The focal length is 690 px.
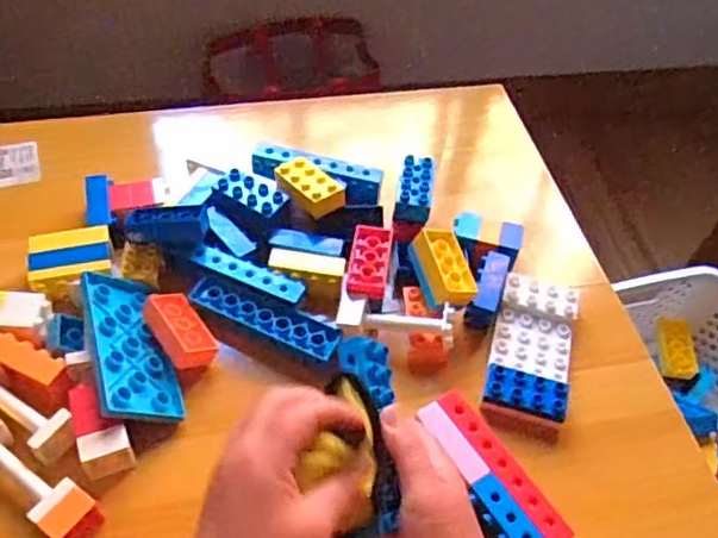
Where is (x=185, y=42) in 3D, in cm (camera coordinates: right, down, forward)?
(-30.4, -39.7, 121.3)

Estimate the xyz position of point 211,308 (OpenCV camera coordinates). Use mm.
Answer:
(-121, 33, 567)

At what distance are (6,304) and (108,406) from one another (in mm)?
139

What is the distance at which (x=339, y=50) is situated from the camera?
49.51 inches

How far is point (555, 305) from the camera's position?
0.592 m

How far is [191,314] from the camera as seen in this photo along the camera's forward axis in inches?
22.02

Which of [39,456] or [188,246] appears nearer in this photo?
[39,456]

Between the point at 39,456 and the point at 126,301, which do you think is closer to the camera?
the point at 39,456

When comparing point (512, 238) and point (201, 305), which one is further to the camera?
point (512, 238)

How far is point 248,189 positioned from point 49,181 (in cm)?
20.6

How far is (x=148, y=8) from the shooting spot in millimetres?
1176

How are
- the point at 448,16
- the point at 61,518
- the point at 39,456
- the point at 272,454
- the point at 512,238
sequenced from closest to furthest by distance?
1. the point at 272,454
2. the point at 61,518
3. the point at 39,456
4. the point at 512,238
5. the point at 448,16

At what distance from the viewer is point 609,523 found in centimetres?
51.7

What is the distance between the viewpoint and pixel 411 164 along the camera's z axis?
2.084ft

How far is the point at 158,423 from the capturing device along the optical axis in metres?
0.514

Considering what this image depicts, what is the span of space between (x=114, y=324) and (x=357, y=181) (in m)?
0.258

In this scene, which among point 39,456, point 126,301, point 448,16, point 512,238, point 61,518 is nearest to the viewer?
point 61,518

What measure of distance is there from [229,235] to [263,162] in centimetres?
10.5

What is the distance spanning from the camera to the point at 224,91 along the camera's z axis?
1.250m

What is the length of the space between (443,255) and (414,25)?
81.2 cm

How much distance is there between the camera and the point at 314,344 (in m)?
0.552

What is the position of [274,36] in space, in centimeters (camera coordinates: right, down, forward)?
(-15.1, -41.5, 123.5)

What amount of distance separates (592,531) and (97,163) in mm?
561
